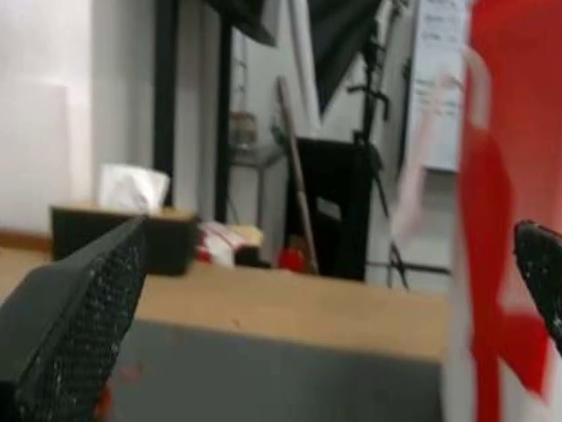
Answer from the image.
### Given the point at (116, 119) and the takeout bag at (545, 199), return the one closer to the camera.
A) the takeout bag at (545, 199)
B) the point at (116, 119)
A)

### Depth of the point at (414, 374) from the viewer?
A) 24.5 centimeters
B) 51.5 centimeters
B)

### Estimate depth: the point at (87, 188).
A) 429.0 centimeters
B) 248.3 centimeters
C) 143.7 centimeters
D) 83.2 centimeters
D)

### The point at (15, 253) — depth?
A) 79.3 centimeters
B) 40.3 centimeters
A)

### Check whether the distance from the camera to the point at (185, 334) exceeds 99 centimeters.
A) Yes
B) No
B)

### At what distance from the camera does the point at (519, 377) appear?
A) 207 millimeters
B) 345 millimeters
A)

